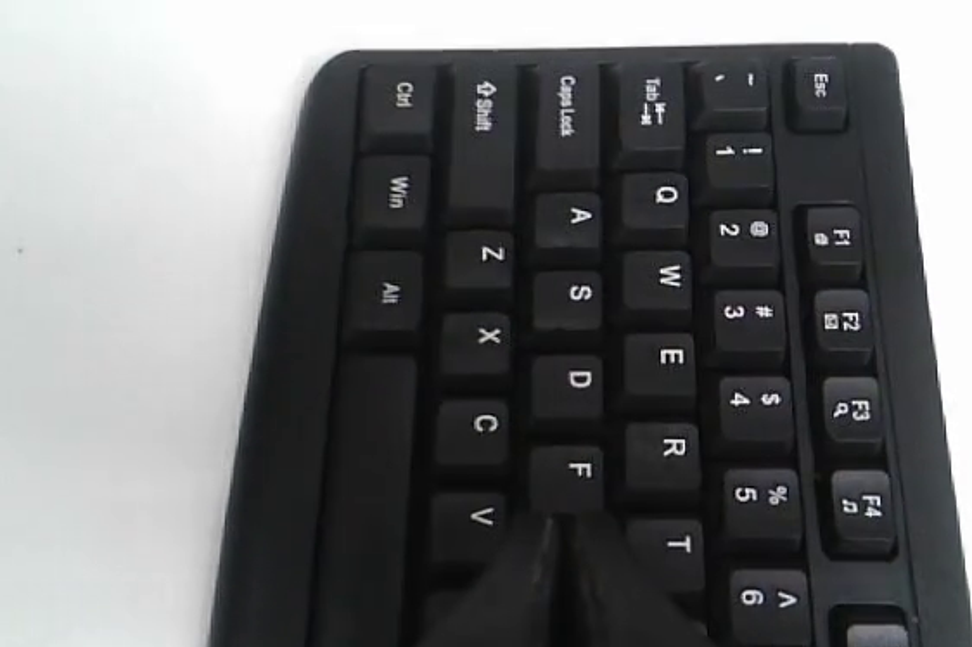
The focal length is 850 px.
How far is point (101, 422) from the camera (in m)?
0.190
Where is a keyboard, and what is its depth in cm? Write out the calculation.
Position in the image: (578, 281)
Endpoints: (247, 395), (943, 438)
Span in the image = sqrt((943 - 247)^2 + (438 - 395)^2) = 697 px
Real span ≈ 14.2 cm
Distance = focal length * real span / span in the image = 850 * 14.2 / 697 = 17.3 cm
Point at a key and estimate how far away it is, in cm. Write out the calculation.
Position in the image: (486, 108)
Endpoints: (449, 144), (513, 146)
Span in the image = sqrt((513 - 449)^2 + (146 - 144)^2) = 64 px
Real span ≈ 1.4 cm
Distance = focal length * real span / span in the image = 850 * 1.4 / 64 = 18.6 cm
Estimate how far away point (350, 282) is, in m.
0.182
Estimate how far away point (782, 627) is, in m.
0.156
